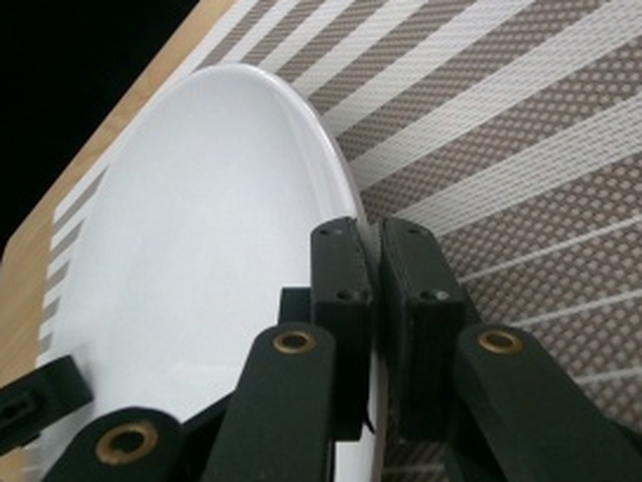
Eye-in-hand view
What depth does the camera see the plate at (208, 257) at (m)? Roughly is fine.
0.19 m
Is the spot at pixel (393, 10) more remote from the camera than the spot at pixel (563, 186)?
yes
For the log: distance between the spot at pixel (563, 186) and the plate at (208, 257) (m)? Roughly is fine.
0.13 m
I need to know which is nearer the camera, the spot at pixel (417, 466) or the spot at pixel (123, 450).
the spot at pixel (123, 450)
In this picture, how far from the camera is the spot at pixel (560, 335) (m)? Roughly is fine.
0.10 m
Is the spot at pixel (520, 238) more distant from the camera than 0.2 m?
no
